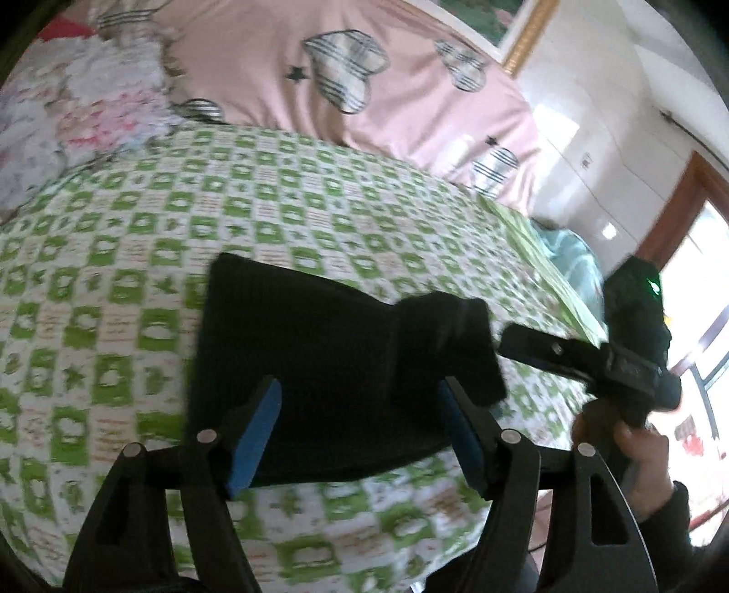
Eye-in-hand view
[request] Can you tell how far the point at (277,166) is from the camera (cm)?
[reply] 42.0 cm
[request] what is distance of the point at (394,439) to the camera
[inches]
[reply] 6.4 in
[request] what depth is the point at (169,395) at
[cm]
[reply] 16.4 cm
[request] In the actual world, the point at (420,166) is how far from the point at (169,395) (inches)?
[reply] 28.9 in
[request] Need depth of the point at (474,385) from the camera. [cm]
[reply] 17.4 cm
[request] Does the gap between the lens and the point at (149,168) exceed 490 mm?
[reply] nope
